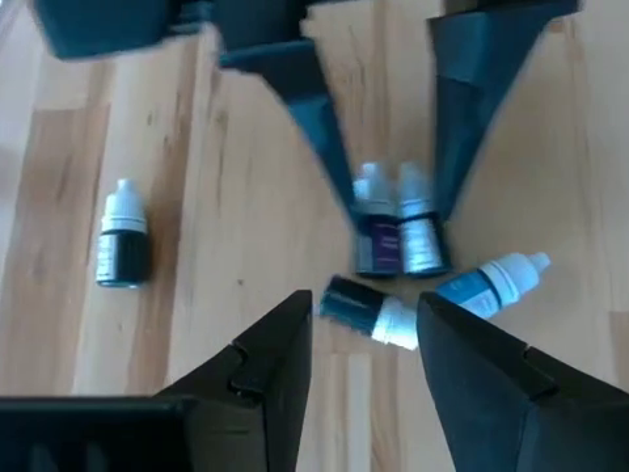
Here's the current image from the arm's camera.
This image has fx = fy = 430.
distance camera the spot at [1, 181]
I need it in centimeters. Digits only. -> 22.2
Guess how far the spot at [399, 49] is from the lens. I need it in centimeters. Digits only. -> 20.4
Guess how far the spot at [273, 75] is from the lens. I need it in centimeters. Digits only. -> 13.4
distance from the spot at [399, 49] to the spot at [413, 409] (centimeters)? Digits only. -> 16.4
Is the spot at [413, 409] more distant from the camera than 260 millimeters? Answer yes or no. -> no
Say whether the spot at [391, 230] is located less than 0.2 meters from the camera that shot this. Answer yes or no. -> yes
